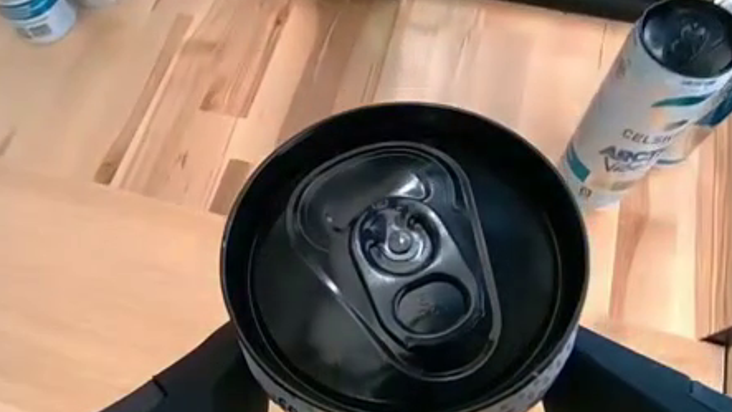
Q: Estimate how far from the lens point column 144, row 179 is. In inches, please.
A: 17.3
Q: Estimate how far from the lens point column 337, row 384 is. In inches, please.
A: 2.9
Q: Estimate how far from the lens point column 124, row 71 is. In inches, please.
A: 19.2
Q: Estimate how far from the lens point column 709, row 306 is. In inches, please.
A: 14.8
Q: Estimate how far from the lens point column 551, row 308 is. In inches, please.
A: 3.0
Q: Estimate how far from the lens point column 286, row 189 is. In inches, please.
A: 3.5
